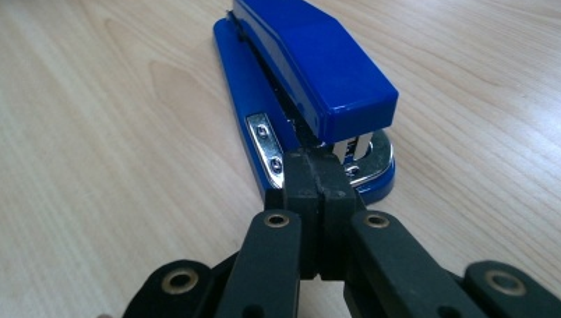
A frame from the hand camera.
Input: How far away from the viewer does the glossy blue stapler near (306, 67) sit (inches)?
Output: Roughly 3.6 inches from the viewpoint.
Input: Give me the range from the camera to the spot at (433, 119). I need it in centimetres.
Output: Close to 15.2 centimetres.
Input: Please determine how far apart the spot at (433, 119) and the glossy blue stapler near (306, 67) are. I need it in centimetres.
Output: About 9.2 centimetres.
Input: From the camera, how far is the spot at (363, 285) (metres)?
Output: The depth is 0.067 metres.
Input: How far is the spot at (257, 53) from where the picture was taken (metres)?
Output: Roughly 0.165 metres from the viewpoint.
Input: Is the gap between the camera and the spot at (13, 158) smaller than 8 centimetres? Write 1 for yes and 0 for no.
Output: 0
